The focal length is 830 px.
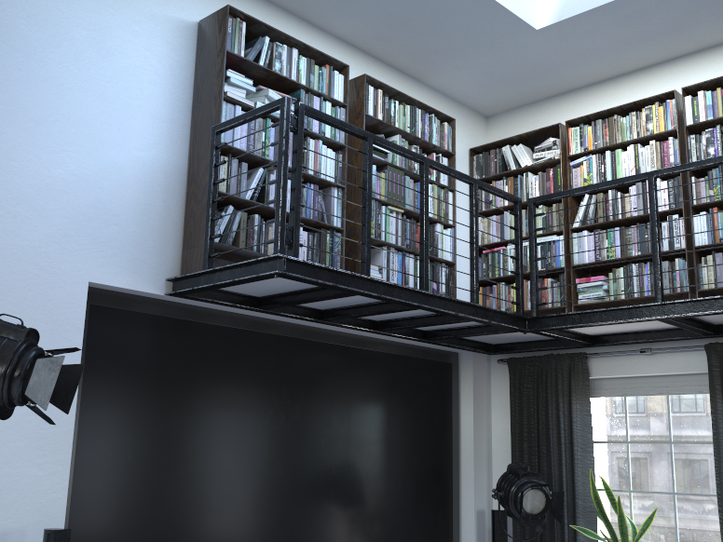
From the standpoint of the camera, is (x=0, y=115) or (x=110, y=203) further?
(x=110, y=203)

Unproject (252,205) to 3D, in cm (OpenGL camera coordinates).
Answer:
(-63, 38, -480)

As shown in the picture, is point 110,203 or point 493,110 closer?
point 110,203

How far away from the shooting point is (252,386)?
509 centimetres

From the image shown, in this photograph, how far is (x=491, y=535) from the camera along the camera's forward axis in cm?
650

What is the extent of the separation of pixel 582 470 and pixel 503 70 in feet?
10.0

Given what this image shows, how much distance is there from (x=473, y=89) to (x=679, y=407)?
2.91 m

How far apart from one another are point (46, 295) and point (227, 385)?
1303 millimetres

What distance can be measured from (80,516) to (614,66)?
487cm

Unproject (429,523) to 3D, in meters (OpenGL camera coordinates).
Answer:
(0.51, -1.88, -6.16)

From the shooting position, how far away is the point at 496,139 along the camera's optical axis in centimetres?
719

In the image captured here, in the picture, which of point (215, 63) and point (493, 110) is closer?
point (215, 63)

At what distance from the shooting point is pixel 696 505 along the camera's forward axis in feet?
18.6

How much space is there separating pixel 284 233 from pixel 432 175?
2.37 meters

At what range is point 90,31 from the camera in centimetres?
445

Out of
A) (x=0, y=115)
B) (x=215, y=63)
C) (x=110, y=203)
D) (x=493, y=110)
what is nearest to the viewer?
(x=0, y=115)

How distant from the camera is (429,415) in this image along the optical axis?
633 cm

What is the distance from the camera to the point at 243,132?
189 inches

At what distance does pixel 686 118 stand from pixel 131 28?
12.3 feet

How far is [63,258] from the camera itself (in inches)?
164

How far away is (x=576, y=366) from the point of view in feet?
20.3

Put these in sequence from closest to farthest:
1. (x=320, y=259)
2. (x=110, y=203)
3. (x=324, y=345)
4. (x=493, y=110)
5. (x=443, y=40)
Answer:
1. (x=110, y=203)
2. (x=320, y=259)
3. (x=324, y=345)
4. (x=443, y=40)
5. (x=493, y=110)

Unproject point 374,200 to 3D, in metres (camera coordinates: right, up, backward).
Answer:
(0.08, 0.47, -5.56)
